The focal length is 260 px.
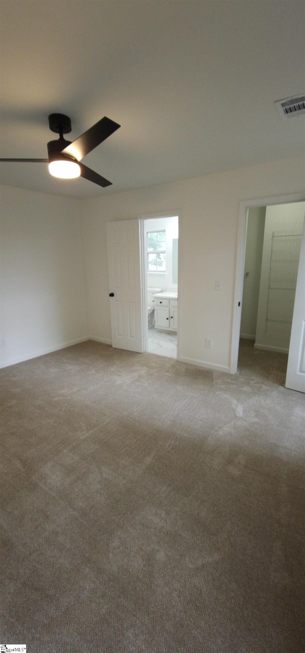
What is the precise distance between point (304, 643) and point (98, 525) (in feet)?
3.45

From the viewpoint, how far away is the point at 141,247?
3818 millimetres

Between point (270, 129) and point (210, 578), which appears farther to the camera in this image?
point (270, 129)

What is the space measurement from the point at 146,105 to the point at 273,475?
2.67 metres

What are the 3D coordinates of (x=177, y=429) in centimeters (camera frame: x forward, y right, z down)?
(233, 22, 93)

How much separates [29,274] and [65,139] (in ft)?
7.24

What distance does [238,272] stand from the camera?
3.12 metres

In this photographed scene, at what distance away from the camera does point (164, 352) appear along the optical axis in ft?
13.8

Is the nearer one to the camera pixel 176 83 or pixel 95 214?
pixel 176 83

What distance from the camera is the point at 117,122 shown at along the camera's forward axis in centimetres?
189

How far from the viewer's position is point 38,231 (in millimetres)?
3883

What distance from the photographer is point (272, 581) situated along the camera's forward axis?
124cm

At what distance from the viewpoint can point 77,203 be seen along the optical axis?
4395mm

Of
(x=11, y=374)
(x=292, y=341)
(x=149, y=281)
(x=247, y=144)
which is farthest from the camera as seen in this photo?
(x=149, y=281)

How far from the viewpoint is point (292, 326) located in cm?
280

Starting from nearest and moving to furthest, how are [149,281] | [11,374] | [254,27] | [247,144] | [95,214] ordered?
1. [254,27]
2. [247,144]
3. [11,374]
4. [95,214]
5. [149,281]

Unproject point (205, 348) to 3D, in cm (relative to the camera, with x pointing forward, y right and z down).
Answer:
(360, 74, 30)

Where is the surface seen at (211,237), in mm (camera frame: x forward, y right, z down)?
(3229, 744, -1121)

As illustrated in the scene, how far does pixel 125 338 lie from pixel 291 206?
10.5ft

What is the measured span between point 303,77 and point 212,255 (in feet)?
6.26

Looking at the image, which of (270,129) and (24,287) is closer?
(270,129)

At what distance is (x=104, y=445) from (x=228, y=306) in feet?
7.16

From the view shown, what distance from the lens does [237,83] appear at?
1464 millimetres
